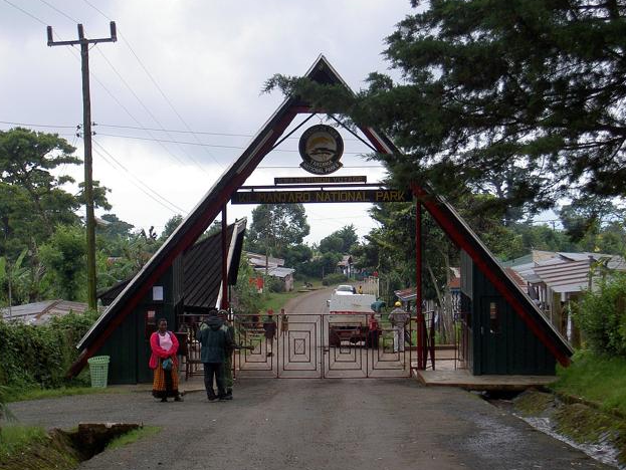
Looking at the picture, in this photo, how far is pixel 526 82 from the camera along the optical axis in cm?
770

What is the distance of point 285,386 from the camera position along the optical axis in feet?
61.3

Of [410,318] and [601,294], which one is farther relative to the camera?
[410,318]

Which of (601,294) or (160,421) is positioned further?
(601,294)

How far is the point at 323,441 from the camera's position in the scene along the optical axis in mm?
10511

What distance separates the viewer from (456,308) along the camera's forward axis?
32.9m

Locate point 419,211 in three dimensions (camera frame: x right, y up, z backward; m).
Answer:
(2.52, 0.56, -19.03)

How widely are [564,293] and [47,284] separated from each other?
21.5 metres

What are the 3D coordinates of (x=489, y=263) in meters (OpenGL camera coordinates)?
(4.02, -0.65, -18.26)

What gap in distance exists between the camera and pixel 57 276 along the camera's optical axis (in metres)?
33.3

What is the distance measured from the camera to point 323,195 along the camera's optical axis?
19.4m

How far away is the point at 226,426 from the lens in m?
11.9

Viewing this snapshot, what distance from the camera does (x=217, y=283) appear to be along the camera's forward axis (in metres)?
27.9

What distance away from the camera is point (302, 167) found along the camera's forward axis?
1914 cm

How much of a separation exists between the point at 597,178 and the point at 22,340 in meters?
13.1

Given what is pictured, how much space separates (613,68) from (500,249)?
27879 mm

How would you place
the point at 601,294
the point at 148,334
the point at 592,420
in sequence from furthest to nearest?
the point at 148,334 → the point at 601,294 → the point at 592,420

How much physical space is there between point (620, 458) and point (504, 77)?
473 cm

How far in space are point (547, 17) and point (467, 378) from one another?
1243 cm

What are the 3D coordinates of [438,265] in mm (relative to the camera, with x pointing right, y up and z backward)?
(5483, -1338, -35061)

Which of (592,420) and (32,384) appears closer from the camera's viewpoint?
(592,420)

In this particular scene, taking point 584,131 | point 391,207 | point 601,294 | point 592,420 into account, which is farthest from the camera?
point 391,207

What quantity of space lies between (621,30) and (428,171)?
2.58 meters
